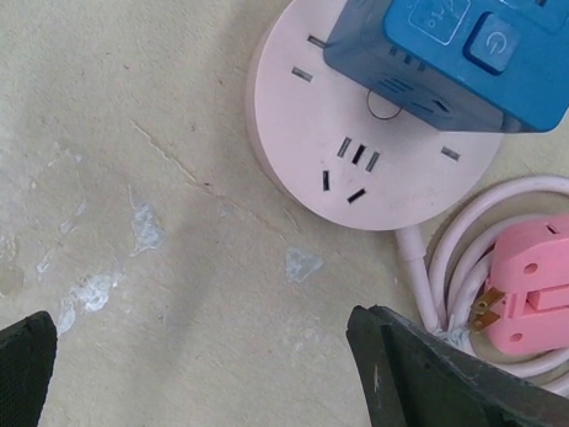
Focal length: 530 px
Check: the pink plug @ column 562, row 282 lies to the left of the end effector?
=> Nope.
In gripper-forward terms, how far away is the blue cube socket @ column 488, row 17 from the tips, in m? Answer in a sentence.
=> The fingertips would draw even with the blue cube socket @ column 488, row 17 after a forward move of 0.050 m.
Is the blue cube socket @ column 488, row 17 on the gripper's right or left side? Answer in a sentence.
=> Relative to the end effector, the blue cube socket @ column 488, row 17 falls on the right.
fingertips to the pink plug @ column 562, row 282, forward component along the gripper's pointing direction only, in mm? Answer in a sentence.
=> To be level with the pink plug @ column 562, row 282, the gripper must still advance 49 mm.
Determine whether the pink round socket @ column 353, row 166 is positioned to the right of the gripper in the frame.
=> Yep.
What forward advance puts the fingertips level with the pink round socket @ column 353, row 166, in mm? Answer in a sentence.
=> The pink round socket @ column 353, row 166 lies ahead of the gripper tips, along the gripper axis, by 72 mm.
